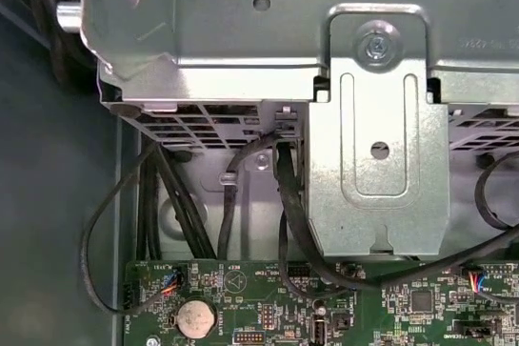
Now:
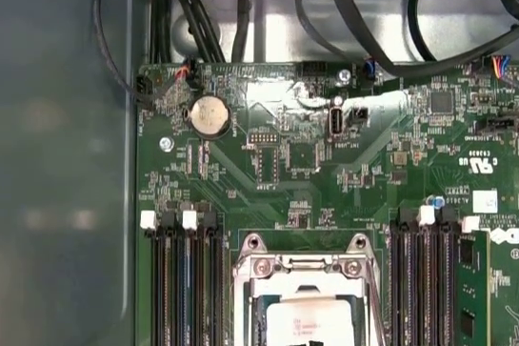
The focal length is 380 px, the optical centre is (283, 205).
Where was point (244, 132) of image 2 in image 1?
[229, 331]
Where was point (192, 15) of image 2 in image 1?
[179, 205]
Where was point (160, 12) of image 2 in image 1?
[148, 197]
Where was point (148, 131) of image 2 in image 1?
[134, 329]
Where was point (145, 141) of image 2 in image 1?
[131, 339]
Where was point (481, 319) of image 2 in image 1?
out of view
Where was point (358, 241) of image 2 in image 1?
out of view
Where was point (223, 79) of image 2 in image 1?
[209, 277]
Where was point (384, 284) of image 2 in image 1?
out of view
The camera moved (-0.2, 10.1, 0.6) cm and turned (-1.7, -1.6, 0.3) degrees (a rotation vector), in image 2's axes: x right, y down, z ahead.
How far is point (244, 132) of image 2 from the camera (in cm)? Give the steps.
Same point in image 1: (229, 331)
Lens distortion: small
With the camera's turn undone = (229, 331) rotated by (1.7, 1.6, -0.3) degrees = (241, 318)
Parallax in y = 318 − 132 = 186 px
Pixels from centre = 318 − 205 = 113 px
Depth = (focal length × move down − pixels from centre × move ahead) / parallax = (380 × 10.1 − 113 × 0.6) / 186 = (3838 − 67.8) / 186 = 3770.2 / 186 = 20.3 cm
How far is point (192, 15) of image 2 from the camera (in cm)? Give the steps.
Same point in image 1: (179, 205)
Lens distortion: small
With the camera's turn undone = (179, 205) rotated by (1.7, 1.6, -0.3) degrees = (190, 194)
Parallax in y = 194 − 15 = 179 px
Pixels from centre = 194 − 205 = -11 px
Depth = (focal length × move down − pixels from centre × move ahead) / parallax = (380 × 10.1 − (-11) × 0.6) / 179 = (3838 − (-6.6)) / 179 = 3844.6 / 179 = 21.5 cm
